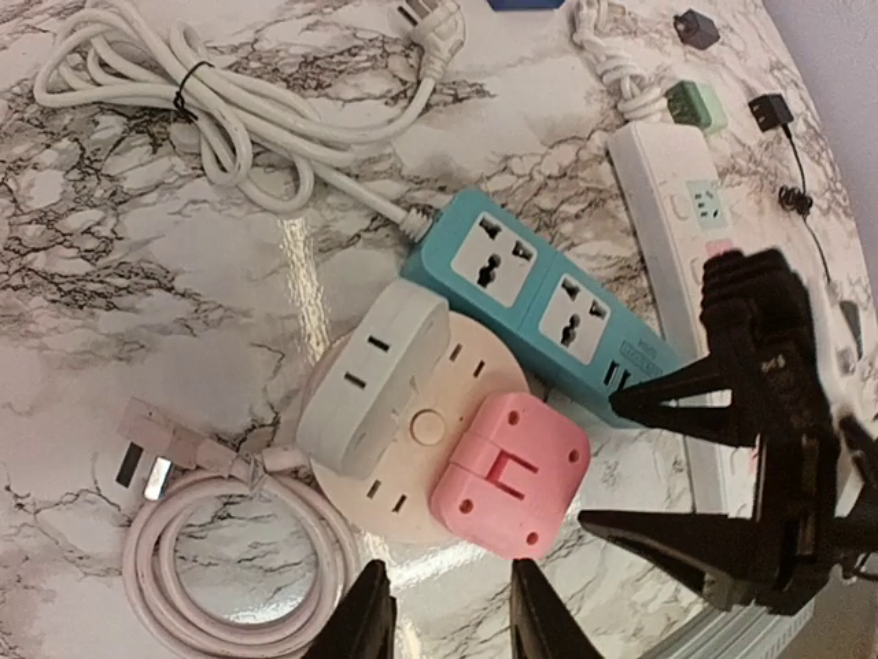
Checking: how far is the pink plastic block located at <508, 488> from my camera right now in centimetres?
18.2 cm
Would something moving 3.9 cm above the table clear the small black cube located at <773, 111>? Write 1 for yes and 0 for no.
1
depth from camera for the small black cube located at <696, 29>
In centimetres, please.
31.8 cm
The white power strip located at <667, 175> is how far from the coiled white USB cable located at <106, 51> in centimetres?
33.0 cm
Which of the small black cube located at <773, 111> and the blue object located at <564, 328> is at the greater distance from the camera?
the small black cube
